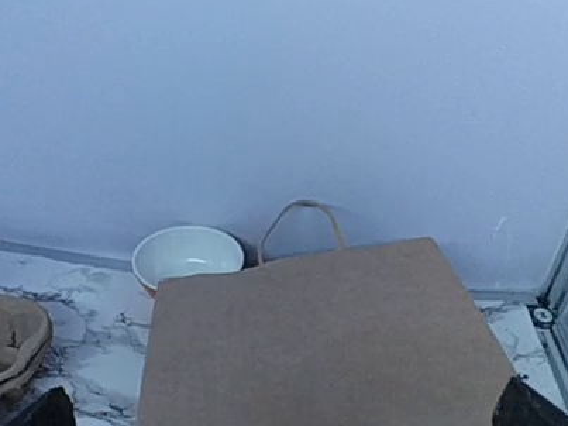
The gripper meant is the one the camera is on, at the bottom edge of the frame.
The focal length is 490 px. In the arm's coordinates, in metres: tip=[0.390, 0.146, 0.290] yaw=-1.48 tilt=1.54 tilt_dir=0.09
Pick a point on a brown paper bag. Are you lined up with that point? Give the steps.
Brown paper bag: at (326, 382)
Spot straight below the gripper: below the image
Error right in the image ~ 0.037 m
Error up in the image ~ 0.139 m
Image right, in the arm's axes = (cos(yaw), sin(yaw)) = (cos(-1.48), sin(-1.48)) = (0.091, -0.996)
Image up, in the arm's axes = (-sin(yaw), cos(yaw)) = (0.996, 0.091)
Move = error right * image right + error up * image up = 0.037 * (0.091, -0.996) + 0.139 * (0.996, 0.091) = (0.142, -0.024) m
New position = tip + move = (0.390, 0.146) + (0.142, -0.024) = (0.532, 0.122) m
Distance to move = sqrt(0.142**2 + (-0.024)**2) = 0.144 m
Lined up (within 0.02 m)? 0.144 >= 0.02, so no
